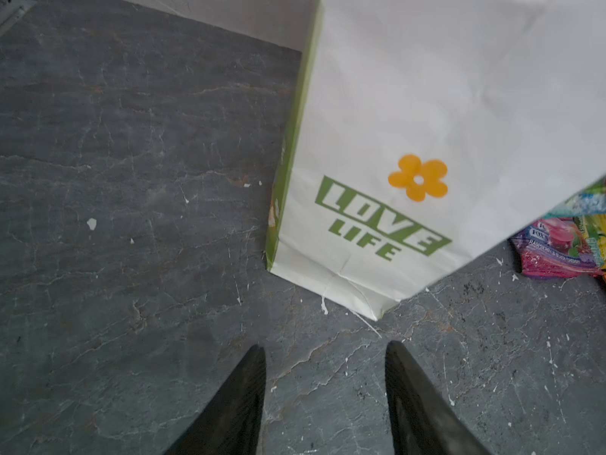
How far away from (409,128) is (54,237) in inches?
10.55

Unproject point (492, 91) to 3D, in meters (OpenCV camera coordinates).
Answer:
(0.061, -0.041, 0.074)

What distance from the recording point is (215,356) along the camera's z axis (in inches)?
8.02

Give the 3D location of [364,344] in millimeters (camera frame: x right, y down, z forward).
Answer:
(57, 98, 229)

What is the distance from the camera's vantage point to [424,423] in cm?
6.1

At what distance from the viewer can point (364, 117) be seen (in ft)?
0.31

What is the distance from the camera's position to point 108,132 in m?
0.27

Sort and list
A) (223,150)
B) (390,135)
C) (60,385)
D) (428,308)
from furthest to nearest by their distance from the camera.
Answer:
(223,150) → (428,308) → (60,385) → (390,135)

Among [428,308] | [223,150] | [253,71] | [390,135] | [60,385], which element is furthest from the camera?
[253,71]

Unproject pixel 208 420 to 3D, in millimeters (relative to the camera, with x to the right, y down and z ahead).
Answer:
(-23, 44, 67)

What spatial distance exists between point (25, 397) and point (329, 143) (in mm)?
231

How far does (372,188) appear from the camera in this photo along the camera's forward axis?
0.12 meters

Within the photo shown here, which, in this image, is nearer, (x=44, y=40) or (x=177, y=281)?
(x=177, y=281)

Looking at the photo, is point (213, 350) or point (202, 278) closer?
point (213, 350)

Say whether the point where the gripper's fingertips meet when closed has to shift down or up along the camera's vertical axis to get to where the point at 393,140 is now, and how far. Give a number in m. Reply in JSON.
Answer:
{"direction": "up", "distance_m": 0.079}

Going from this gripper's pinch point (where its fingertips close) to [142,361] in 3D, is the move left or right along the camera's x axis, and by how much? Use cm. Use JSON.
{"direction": "left", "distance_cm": 12.0}

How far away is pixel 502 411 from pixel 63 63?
558mm

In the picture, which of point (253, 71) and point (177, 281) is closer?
point (177, 281)

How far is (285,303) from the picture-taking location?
0.758 ft

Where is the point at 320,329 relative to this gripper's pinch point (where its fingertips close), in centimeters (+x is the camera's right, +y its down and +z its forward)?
(0.9, 3.6, 13.1)

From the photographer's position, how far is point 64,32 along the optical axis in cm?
31.9

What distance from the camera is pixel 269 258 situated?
0.23 metres

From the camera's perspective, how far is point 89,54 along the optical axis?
0.31 metres

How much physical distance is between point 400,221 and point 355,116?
0.06 metres

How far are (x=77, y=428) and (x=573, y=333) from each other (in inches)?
18.78

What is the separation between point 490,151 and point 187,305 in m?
0.22

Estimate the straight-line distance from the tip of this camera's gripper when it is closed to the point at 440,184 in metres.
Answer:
0.08
